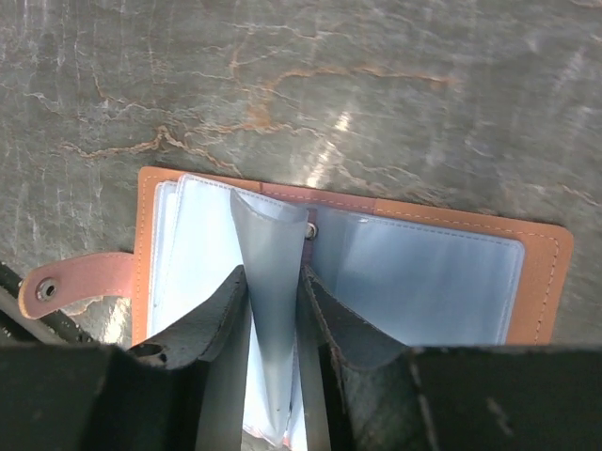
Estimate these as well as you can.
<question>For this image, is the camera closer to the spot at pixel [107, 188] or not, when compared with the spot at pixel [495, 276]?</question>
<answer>No.</answer>
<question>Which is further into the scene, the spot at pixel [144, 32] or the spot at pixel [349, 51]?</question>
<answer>The spot at pixel [144, 32].</answer>
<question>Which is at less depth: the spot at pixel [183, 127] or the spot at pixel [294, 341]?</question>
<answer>The spot at pixel [294, 341].</answer>
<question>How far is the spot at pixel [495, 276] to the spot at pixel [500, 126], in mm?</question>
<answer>Roughly 46 mm.</answer>
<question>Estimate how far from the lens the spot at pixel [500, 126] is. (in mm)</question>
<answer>Roughly 129 mm.</answer>
